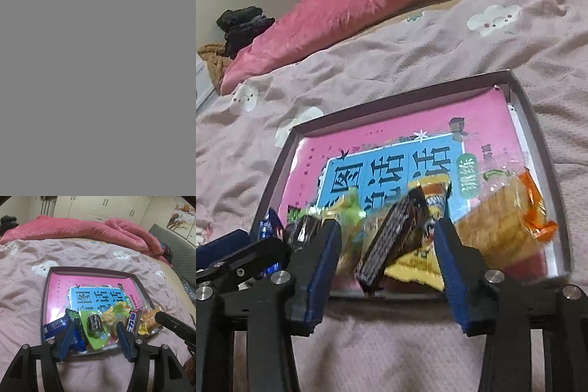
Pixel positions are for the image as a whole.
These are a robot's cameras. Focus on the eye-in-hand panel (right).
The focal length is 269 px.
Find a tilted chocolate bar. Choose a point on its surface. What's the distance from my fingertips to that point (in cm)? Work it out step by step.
Where the fingertips would meet: at (391, 230), depth ~ 12.9 cm
Tilted chocolate bar: at (393, 235), depth ~ 17.0 cm
Forward = object depth - fingertip depth = 17.0 - 12.9 = 4.1 cm
Right of the fingertips ~ 0.1 cm
Down from the fingertips ~ 1.5 cm
Distance = sqrt(forward**2 + right**2 + down**2) = sqrt(4.1**2 + 0.1**2 + 1.5**2) = 4.4 cm
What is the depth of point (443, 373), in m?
0.14
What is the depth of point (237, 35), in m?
1.66
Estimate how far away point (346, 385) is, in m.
0.15
